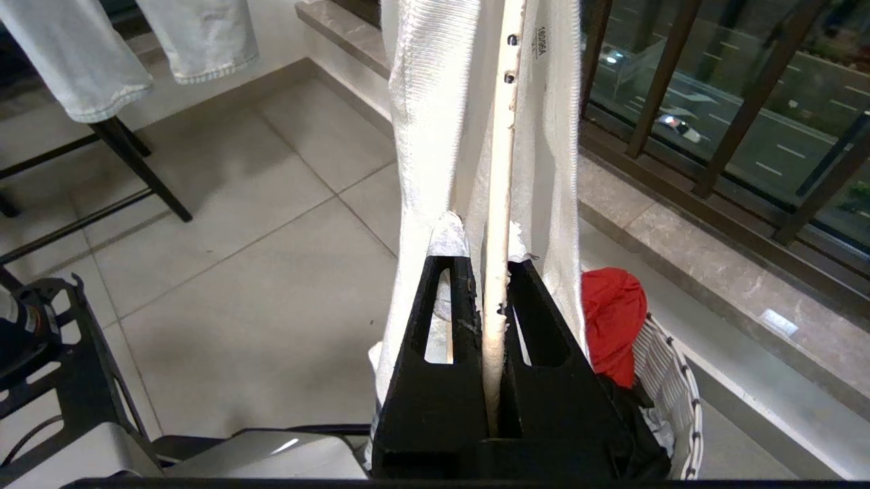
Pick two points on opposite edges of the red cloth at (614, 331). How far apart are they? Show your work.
True size ≈ 14.8 cm
Edges: (614, 267), (614, 380)
Apparent size = 380 - 267 = 113 px
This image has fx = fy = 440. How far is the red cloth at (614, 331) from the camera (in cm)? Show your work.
Distance from the camera = focal length × true size / apparent size = 440 × 14.8 / 113 = 57.6 cm
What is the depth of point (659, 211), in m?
0.76
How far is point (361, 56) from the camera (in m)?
1.15
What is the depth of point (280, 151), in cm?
140.2
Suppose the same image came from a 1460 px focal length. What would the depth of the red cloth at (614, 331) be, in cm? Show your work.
Distance from the camera = focal length × true size / apparent size = 1460 × 14.8 / 113 = 191.2 cm
